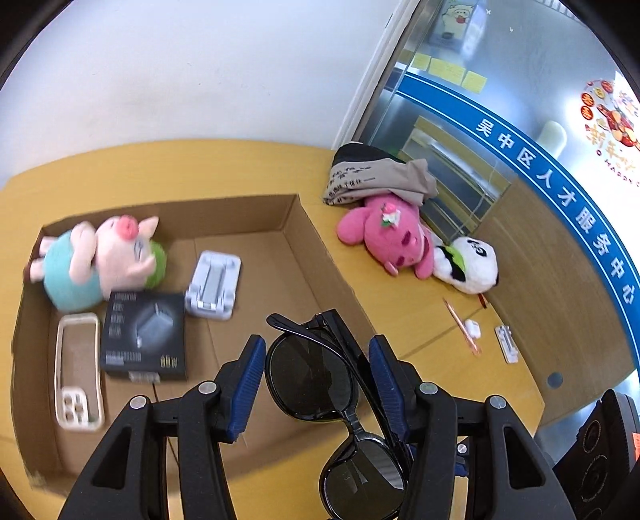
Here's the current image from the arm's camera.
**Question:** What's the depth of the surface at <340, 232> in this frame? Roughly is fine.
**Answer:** Approximately 509 mm

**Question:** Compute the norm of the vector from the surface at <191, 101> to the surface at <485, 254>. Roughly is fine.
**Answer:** Approximately 927 mm

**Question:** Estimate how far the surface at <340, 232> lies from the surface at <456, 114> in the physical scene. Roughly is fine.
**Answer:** Approximately 589 mm

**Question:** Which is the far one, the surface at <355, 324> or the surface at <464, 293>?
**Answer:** The surface at <464, 293>

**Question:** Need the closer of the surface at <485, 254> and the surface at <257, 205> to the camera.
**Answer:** The surface at <257, 205>

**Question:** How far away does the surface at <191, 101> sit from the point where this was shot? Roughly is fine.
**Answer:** Approximately 531 mm

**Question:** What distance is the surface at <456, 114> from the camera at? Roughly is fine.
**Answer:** Approximately 567 mm

